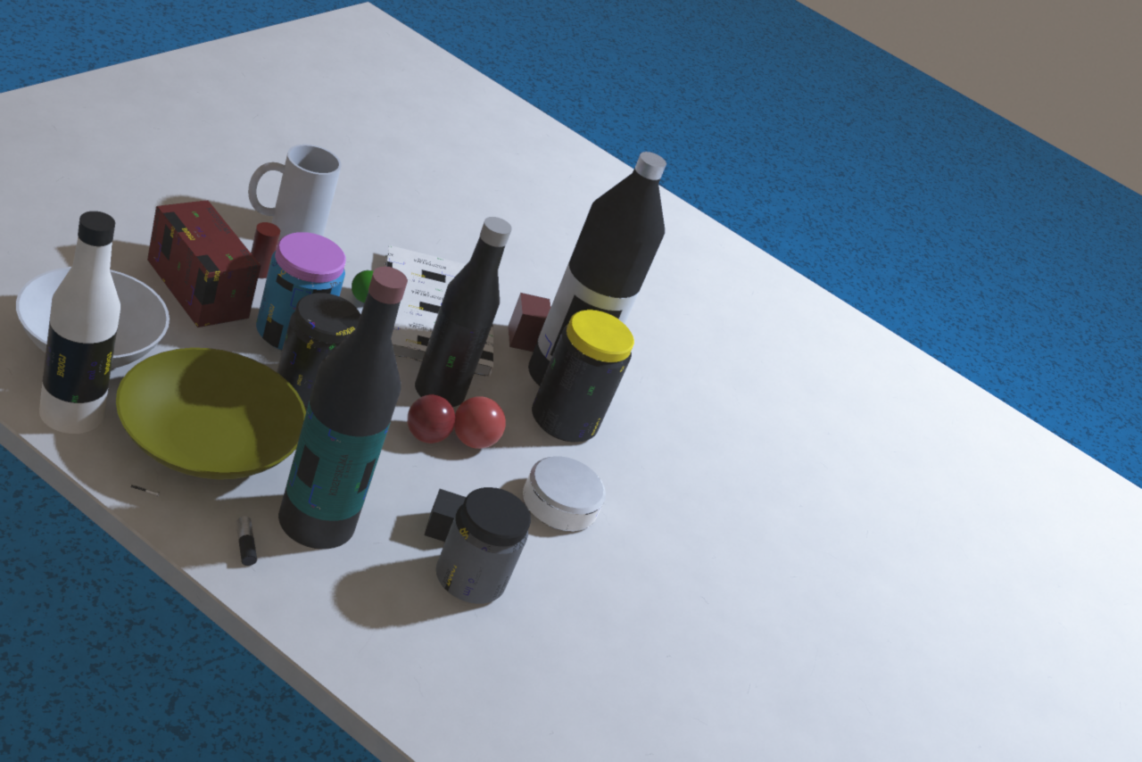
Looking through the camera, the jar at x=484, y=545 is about 4.1 feet away.
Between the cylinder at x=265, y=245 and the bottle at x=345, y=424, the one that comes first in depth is the bottle.
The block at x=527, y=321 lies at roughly 5.3 feet from the camera.
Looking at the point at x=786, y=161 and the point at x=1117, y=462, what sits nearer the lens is the point at x=1117, y=462.
